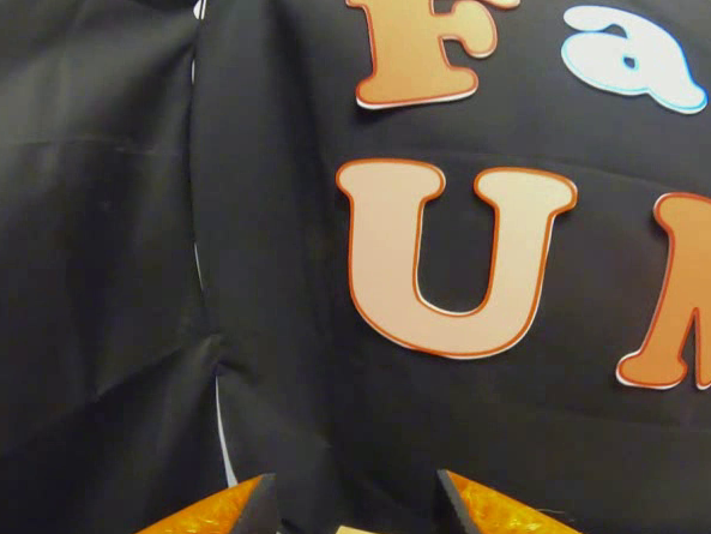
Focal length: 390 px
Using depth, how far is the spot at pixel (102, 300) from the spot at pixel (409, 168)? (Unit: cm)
50.8 centimetres

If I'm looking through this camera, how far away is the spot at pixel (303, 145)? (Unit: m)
0.656 metres

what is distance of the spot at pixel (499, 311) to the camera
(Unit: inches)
20.3 inches

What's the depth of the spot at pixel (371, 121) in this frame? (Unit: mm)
579 millimetres

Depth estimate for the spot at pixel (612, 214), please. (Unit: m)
0.423 metres

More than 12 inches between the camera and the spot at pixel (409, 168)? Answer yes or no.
yes

